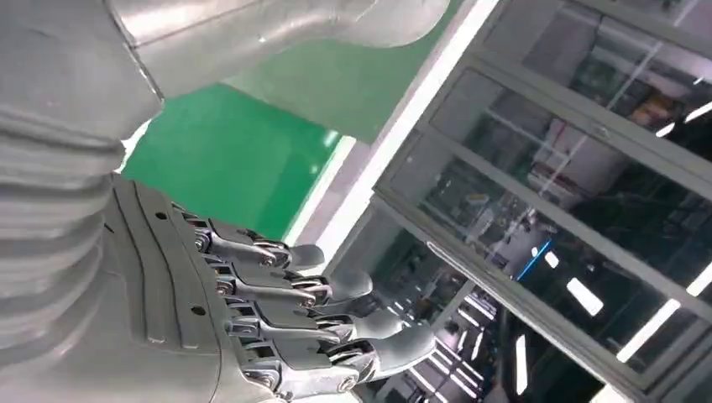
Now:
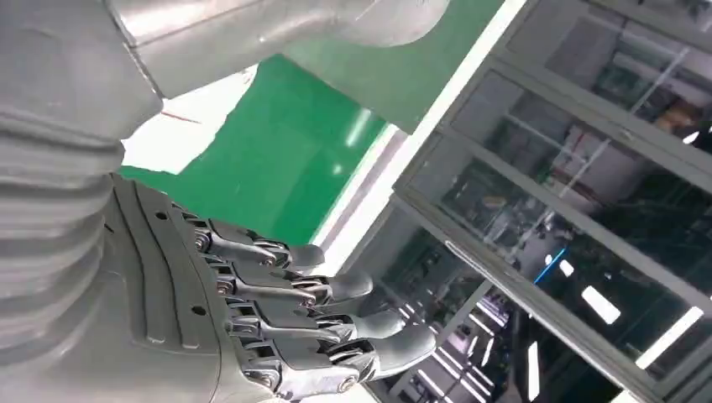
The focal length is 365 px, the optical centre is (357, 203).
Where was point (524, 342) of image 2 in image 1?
[512, 336]
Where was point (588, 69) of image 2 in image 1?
[567, 62]
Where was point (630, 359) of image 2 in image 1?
[611, 353]
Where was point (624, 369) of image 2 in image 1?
[605, 363]
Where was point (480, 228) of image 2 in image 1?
[464, 225]
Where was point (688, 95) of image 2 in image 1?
[664, 87]
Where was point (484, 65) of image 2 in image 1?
[461, 63]
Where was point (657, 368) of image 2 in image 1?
[638, 360]
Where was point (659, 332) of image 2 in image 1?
[639, 325]
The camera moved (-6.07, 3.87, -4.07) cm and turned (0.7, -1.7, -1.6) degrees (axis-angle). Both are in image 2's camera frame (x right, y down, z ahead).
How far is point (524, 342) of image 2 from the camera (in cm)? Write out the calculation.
Match in image 1: (512, 336)
Lens distortion: small
Without the rotation = (512, 336) rotated by (-0.7, 1.7, 1.6) degrees = (522, 347)
Parallax in y = 347 - 342 = 5 px, too small to triangulate
Depth by eye: about 251.1 cm
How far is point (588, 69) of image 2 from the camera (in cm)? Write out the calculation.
Match in image 1: (567, 62)
Lens distortion: small
Without the rotation = (567, 62) rotated by (-0.7, 1.7, 1.6) degrees = (585, 71)
Parallax in x = 585 - 588 = -3 px, too small to triangulate
Depth by eye: about 239.8 cm
